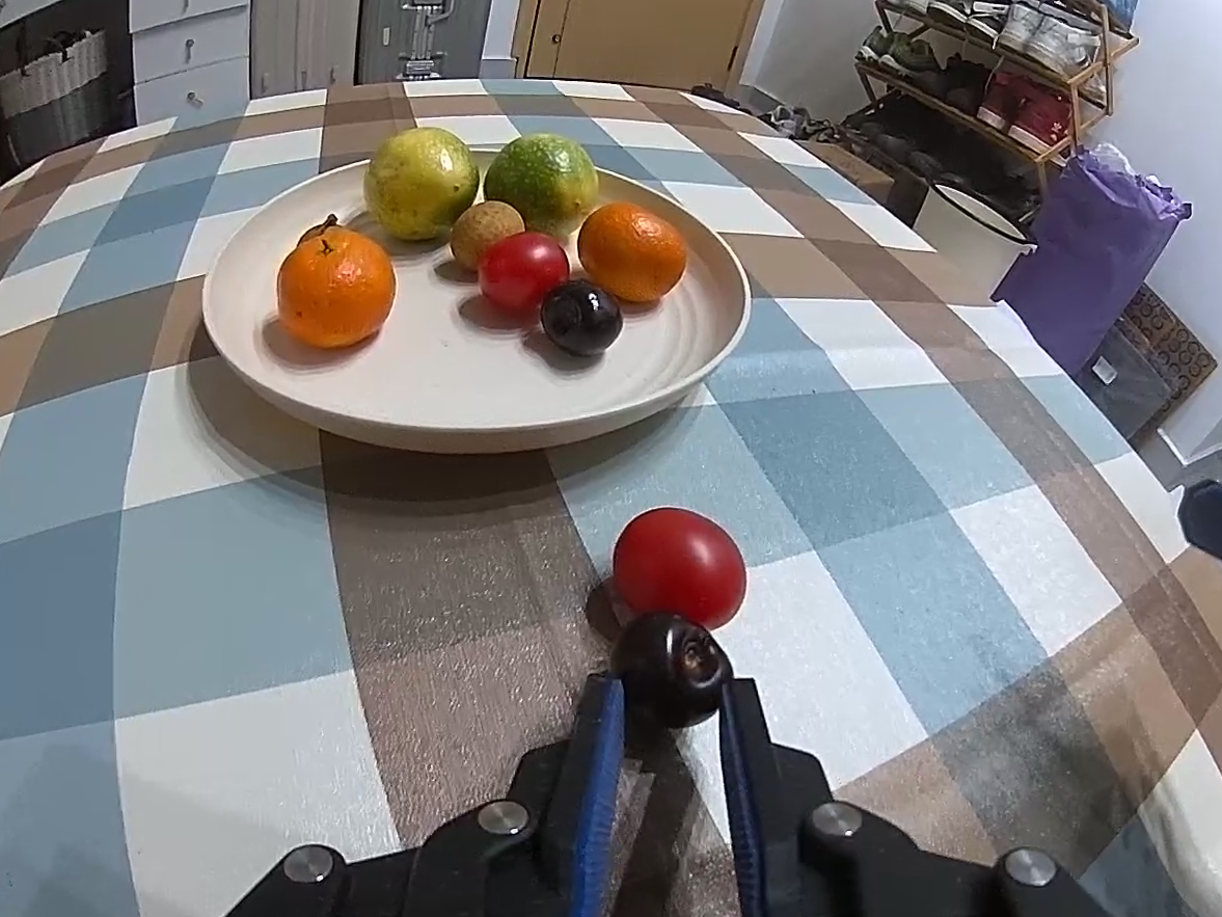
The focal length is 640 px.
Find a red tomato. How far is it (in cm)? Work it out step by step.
Location: (680, 568)
Endpoints: (612, 551), (747, 579)
Apparent size = √((747 − 612)² + (579 − 551)²) = 138 px
True size ≈ 3.6 cm
Distance = focal length × true size / apparent size = 640 × 3.6 / 138 = 16.7 cm
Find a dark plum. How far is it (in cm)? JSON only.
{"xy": [672, 667], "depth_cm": 14.4}
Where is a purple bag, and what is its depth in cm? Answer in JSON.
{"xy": [1090, 244], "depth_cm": 116.0}
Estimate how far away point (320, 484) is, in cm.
18.0
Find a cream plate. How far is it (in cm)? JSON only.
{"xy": [441, 379], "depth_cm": 21.7}
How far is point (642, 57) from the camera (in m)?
2.264
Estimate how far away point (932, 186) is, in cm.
125.6
